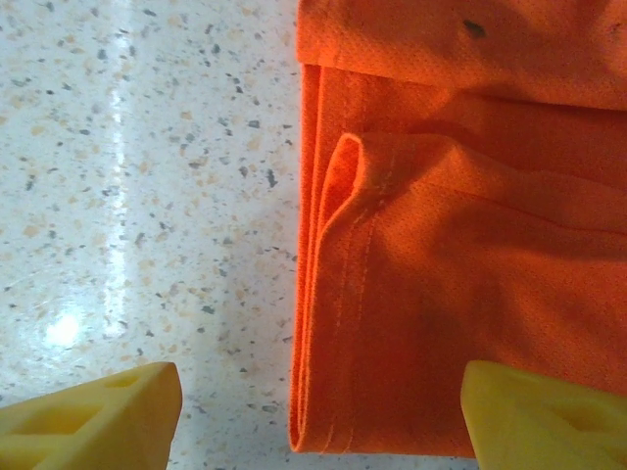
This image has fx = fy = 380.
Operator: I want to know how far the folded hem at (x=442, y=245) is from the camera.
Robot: Roughly 12.0 centimetres from the viewpoint.
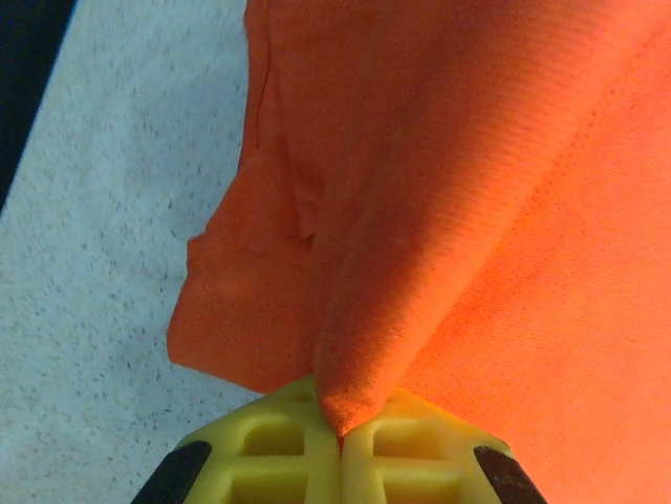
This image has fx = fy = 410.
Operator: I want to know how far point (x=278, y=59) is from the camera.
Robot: Roughly 21.9 centimetres from the viewpoint.
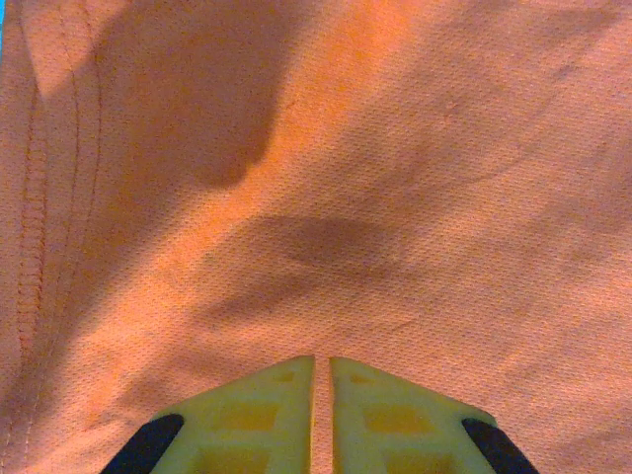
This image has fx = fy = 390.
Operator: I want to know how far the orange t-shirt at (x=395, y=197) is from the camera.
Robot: Roughly 11.2 centimetres from the viewpoint.
